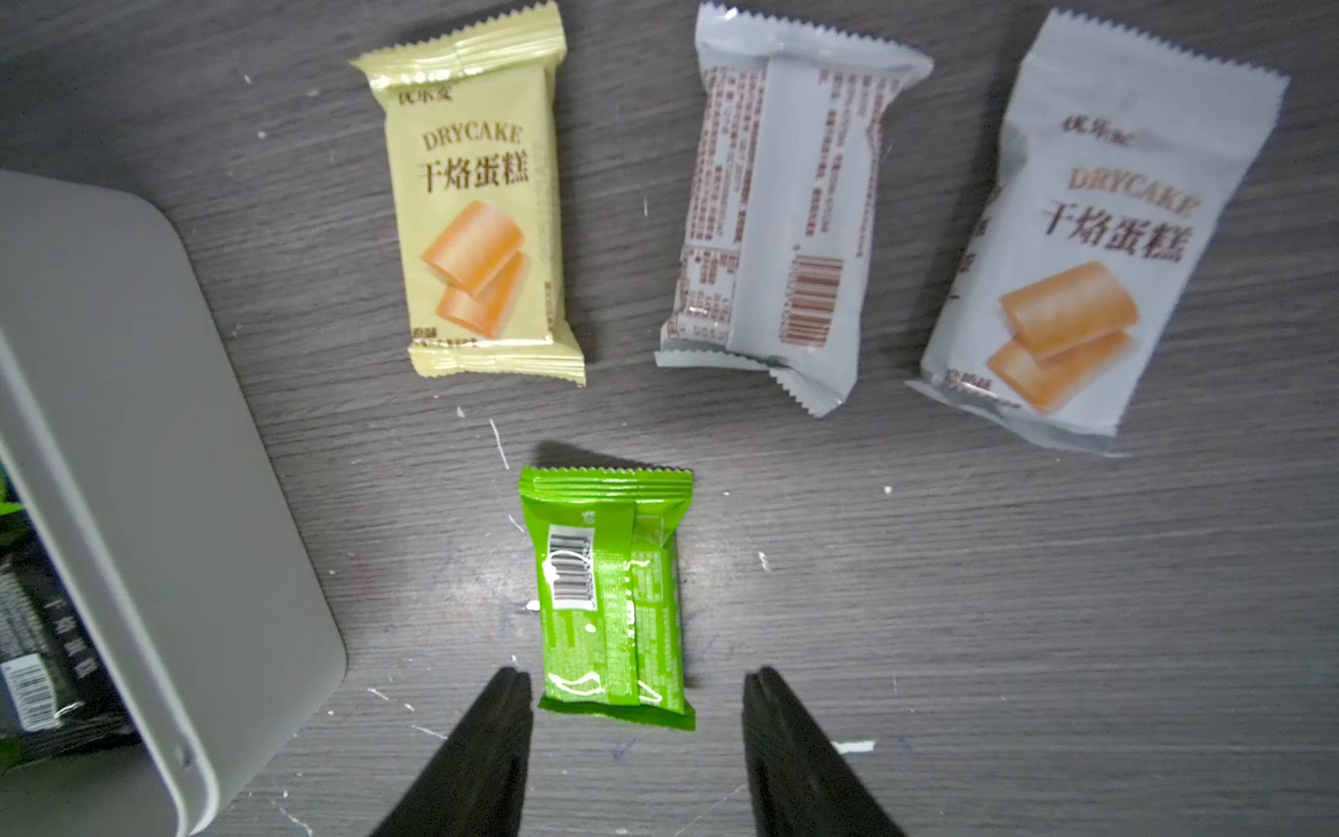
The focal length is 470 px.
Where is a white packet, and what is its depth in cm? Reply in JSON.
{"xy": [1137, 123], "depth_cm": 10.8}
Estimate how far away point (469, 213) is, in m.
0.13
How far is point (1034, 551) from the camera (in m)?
0.14
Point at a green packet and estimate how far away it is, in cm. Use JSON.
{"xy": [602, 515], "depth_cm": 14.7}
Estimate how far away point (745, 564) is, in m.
0.15
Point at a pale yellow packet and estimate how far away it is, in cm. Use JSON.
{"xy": [462, 88], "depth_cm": 12.1}
